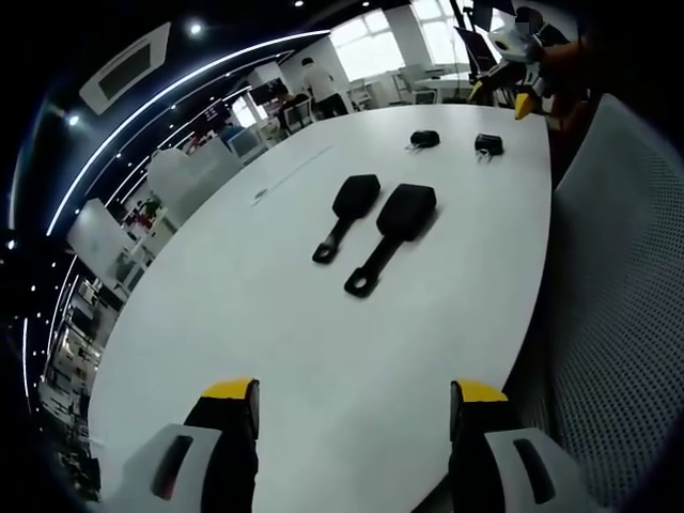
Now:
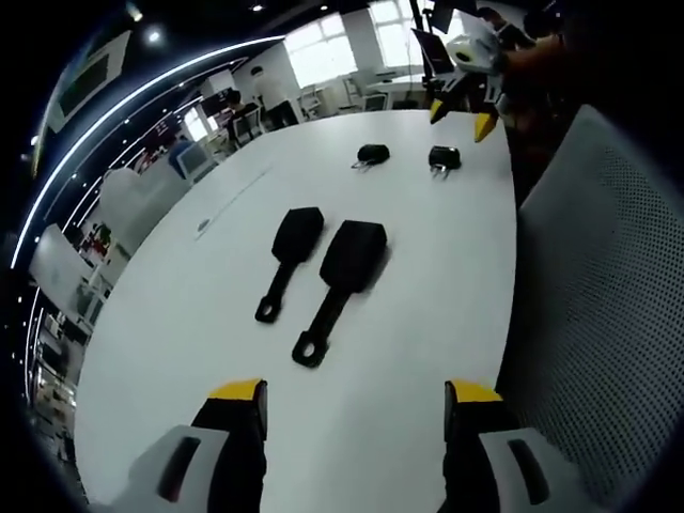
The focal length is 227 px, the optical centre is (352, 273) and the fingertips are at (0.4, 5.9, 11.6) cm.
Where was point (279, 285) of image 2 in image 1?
[337, 235]
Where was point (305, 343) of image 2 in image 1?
[357, 277]
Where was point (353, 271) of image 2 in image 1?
[406, 224]
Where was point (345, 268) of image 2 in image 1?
[399, 222]
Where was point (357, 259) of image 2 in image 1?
[410, 211]
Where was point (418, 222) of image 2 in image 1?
[464, 193]
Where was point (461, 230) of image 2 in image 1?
[501, 201]
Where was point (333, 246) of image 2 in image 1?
[389, 203]
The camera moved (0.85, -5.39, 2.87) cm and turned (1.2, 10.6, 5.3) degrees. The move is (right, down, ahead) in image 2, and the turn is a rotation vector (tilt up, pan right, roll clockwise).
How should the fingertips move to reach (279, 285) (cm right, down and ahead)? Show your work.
In image 1: (337, 235)
Lens distortion: small
Without the rotation = (337, 235) rotated by (-1.2, -10.6, -5.3) degrees = (291, 242)
Shift in y = 242 − 285 = -43 px
Pixels from centre = 242 − 273 = -31 px
Depth = (focal length × move down − pixels from centre × move ahead) ÷ shift = (227 × (-5.39) − (-31) × 2.87) ÷ (-43) = (-1223.53 − (-88.97)) ÷ (-43) = -1134.56 ÷ (-43) = 26.4 cm
Right of the camera ≈ -8.8 cm
Down from the camera ≈ 1.5 cm
From the fingertips = (right, down, depth) − fingertips = (-8.8, 1.5, 26.4) − (0.4, 5.9, 11.6) = (-9.2, -4.4, 14.8) cm
Would closing now pinch that exact spot? no
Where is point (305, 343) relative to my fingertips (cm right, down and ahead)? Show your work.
In image 1: (357, 277)
Lens distortion: small
Without the rotation = (357, 277) rotated by (-1.2, -10.6, -5.3) degrees = (315, 283)
Shift in y = 283 − 343 = -60 px
Pixels from centre = 283 − 273 = 10 px
Depth = (focal length × move down − pixels from centre × move ahead) ÷ shift = (227 × (-5.39) − 10 × 2.87) ÷ (-60) = (-1223.53 − 28.7) ÷ (-60) = -1252.23 ÷ (-60) = 20.9 cm
Right of the camera ≈ -4.5 cm
Down from the camera ≈ 6.8 cm
From the fingertips = (right, down, depth) − fingertips = (-4.5, 6.8, 20.9) − (0.4, 5.9, 11.6) = (-4.9, 0.9, 9.3) cm
Would closing now pinch that exact spot? no
